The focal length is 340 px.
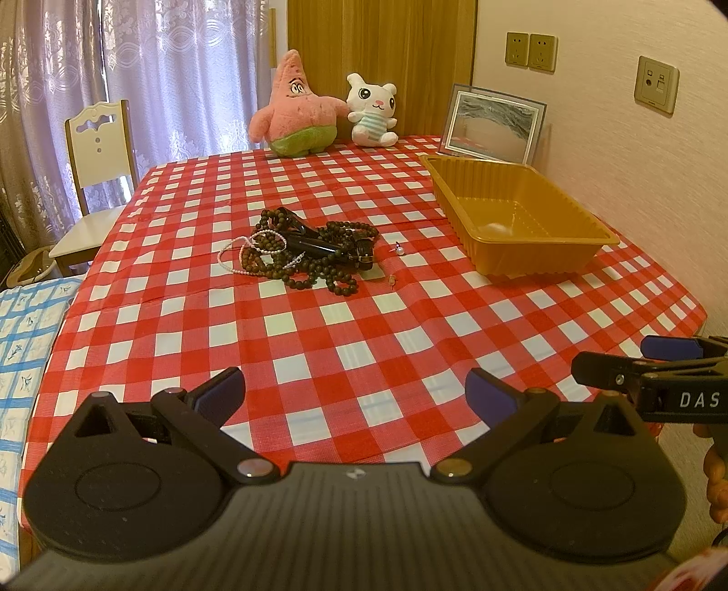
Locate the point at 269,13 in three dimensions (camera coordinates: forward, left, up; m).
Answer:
(0.822, 0.286, 0.908)

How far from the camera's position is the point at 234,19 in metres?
1.10

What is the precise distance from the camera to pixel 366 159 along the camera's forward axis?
0.69 m

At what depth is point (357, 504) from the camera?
5.0 centimetres

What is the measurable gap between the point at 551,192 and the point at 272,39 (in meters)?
0.96

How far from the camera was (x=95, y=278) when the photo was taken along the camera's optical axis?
35.0cm

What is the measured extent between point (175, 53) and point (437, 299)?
1.61 m

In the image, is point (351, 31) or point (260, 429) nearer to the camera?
point (260, 429)

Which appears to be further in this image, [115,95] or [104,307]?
[115,95]

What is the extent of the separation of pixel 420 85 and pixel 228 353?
829 mm

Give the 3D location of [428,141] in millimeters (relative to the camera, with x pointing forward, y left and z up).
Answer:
(822, -190, 386)

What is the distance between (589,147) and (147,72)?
67.37 inches

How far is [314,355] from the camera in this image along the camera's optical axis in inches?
11.15

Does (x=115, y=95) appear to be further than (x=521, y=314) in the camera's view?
Yes

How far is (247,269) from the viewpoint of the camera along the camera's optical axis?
14.38 inches

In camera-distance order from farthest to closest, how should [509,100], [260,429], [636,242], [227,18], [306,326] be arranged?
[227,18]
[509,100]
[636,242]
[306,326]
[260,429]

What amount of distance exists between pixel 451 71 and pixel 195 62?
3.874 ft

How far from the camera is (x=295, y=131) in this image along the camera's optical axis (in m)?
0.66

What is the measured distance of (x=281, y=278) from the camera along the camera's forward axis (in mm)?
367

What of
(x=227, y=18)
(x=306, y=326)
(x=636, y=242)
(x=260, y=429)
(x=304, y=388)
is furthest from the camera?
(x=227, y=18)

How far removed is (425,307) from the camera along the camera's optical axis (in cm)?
32.9

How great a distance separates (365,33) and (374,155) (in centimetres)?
33.1

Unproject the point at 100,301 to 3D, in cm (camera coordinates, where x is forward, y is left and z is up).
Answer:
(31.9, 30.2, -1.5)
